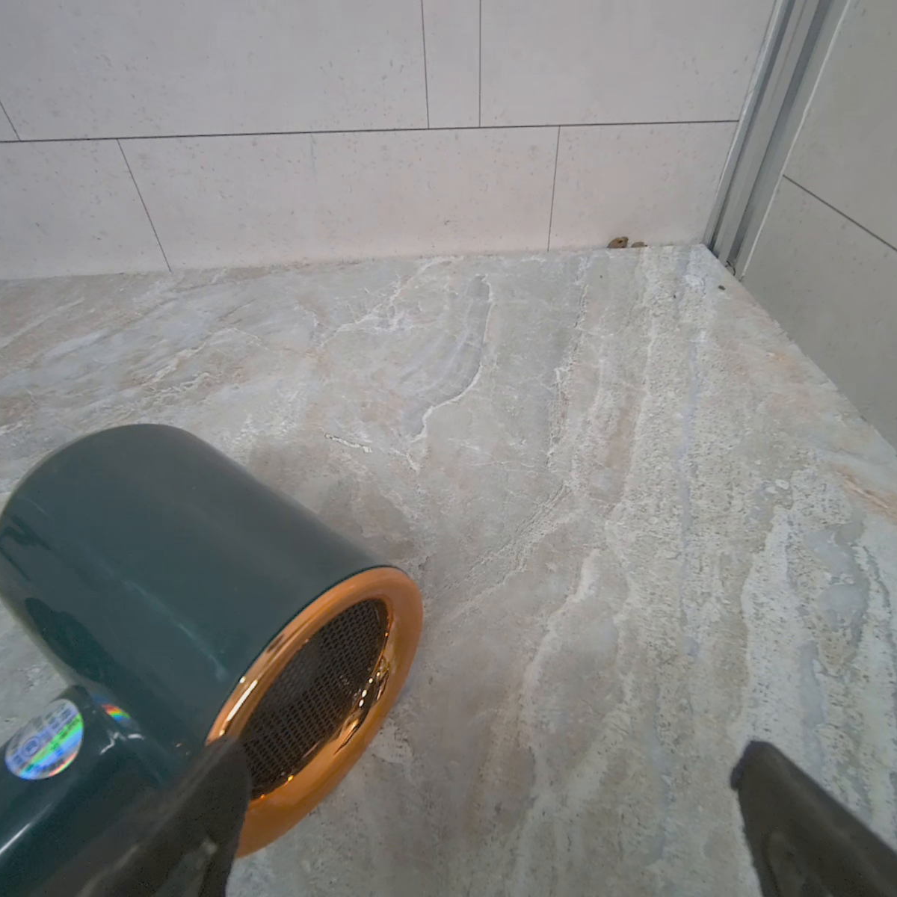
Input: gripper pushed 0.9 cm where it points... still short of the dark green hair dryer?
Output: Yes
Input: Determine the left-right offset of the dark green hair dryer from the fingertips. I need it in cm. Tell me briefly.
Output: Should be 5.9 cm left.
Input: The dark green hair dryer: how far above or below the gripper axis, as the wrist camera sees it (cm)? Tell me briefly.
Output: Looks like 0.9 cm up.
